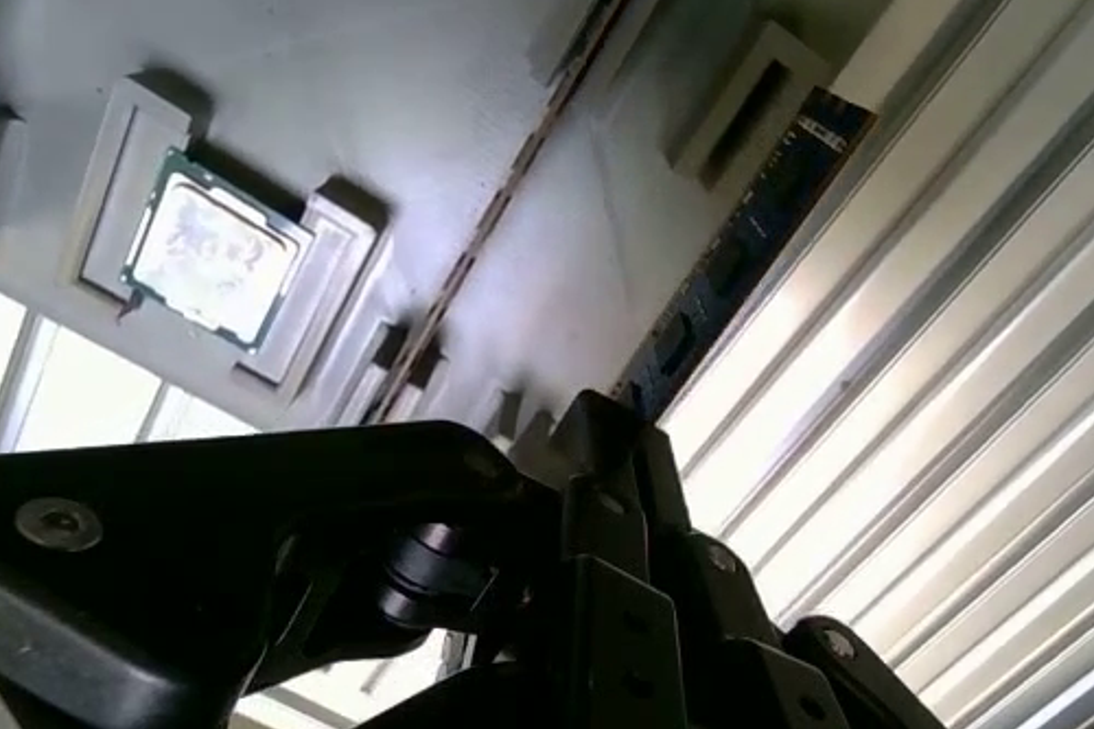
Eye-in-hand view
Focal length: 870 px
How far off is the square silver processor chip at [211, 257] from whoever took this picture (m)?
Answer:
In camera coordinates, the square silver processor chip at [211, 257] has a depth of 0.210 m.
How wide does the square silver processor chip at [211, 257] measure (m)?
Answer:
A gripper closing on the square silver processor chip at [211, 257] needs an opening of about 0.036 m.
